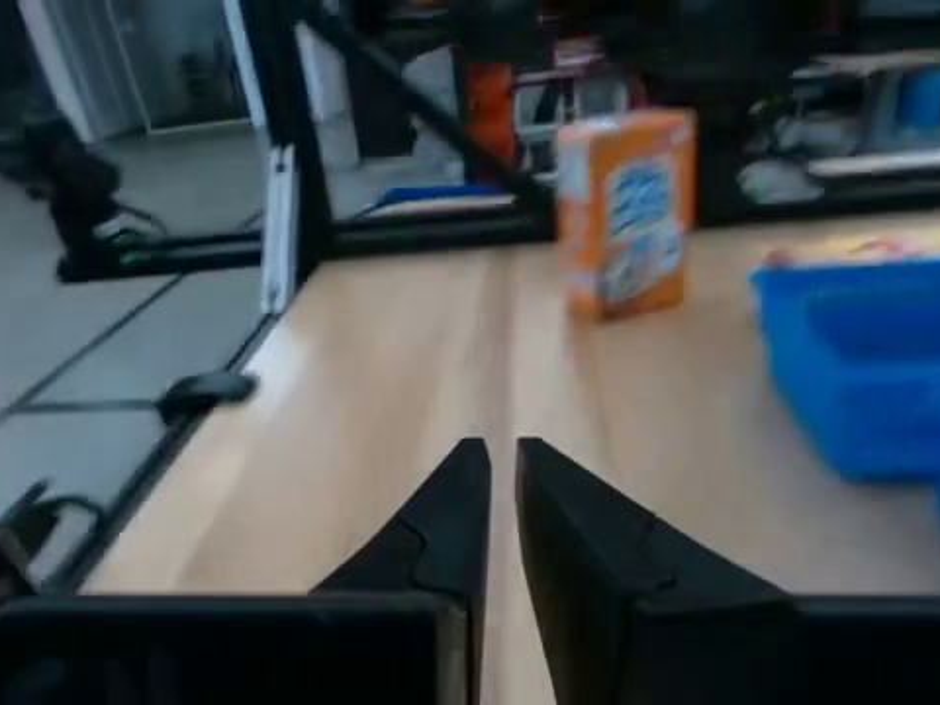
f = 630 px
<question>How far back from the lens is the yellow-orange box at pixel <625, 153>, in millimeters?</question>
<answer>Looks like 377mm.</answer>
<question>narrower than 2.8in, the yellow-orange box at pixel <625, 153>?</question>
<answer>No.</answer>
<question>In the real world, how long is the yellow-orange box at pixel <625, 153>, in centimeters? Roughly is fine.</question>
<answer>I'd put the yellow-orange box at pixel <625, 153> at 13cm.</answer>
